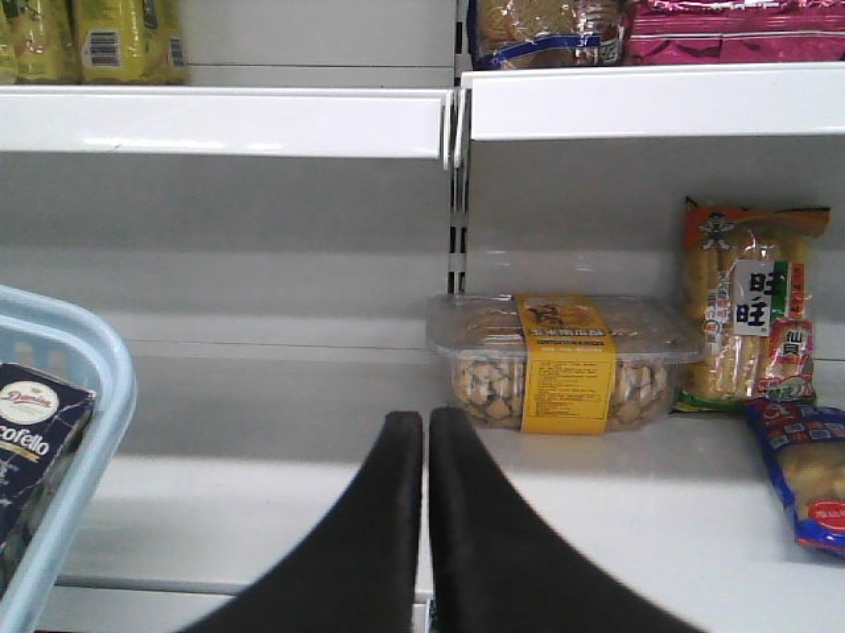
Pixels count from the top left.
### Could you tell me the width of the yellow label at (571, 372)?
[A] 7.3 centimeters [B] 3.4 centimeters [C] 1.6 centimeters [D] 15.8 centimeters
A

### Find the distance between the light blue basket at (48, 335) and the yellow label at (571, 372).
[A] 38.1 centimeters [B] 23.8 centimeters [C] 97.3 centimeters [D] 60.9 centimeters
A

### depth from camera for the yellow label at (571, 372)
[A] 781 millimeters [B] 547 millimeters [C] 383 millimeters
B

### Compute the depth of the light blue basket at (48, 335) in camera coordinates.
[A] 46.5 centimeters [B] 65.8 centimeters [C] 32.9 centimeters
C

